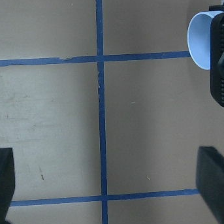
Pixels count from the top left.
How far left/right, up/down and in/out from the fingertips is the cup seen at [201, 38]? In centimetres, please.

15.6cm to the right, 3.8cm up and 30.8cm forward

